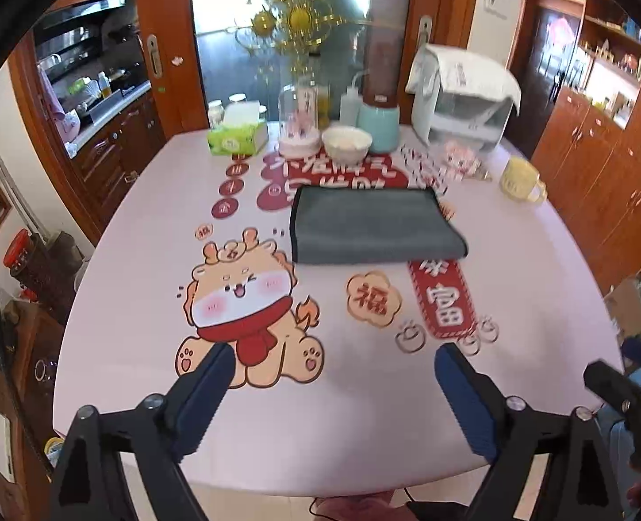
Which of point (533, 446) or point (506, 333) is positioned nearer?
point (533, 446)

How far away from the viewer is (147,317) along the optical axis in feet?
1.189

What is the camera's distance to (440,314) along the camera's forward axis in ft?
1.226

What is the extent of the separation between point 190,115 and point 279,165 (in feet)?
1.412

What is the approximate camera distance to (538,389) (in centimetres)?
28.5

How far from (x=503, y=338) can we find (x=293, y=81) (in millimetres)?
817

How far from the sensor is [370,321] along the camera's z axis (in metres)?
0.368

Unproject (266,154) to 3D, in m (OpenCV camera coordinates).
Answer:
(-0.136, -0.262, 0.631)

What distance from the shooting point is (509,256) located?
445mm

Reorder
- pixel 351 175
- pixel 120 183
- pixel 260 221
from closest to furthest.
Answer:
pixel 260 221
pixel 351 175
pixel 120 183

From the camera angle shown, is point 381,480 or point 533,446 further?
point 381,480

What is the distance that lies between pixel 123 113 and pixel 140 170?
0.442 meters

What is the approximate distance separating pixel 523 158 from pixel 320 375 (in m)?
3.227

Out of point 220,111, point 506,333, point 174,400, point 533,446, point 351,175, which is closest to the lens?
point 533,446

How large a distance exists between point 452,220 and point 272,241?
1.153ft

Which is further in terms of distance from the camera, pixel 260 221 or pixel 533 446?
pixel 260 221

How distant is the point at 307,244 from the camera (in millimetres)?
408

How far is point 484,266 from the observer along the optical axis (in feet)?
1.406

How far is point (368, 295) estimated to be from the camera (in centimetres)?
39.3

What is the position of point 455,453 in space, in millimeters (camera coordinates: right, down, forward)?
(170, 244, 249)

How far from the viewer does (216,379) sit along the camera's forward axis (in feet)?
0.304

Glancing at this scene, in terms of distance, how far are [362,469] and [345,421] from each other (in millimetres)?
67

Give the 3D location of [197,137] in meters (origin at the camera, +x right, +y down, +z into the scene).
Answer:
(-0.381, -0.380, 0.718)
